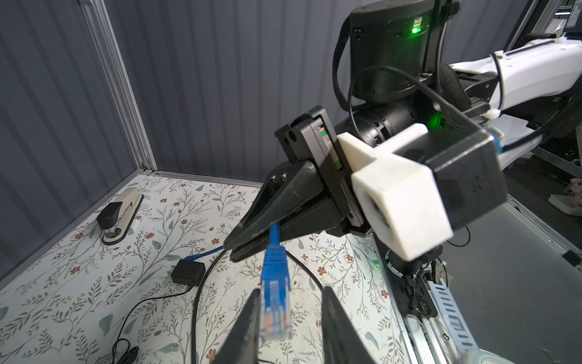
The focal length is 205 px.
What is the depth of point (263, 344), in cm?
32.9
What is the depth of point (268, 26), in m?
0.49
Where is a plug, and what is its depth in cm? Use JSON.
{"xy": [275, 302], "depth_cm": 8.3}
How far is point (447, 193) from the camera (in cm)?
7.2
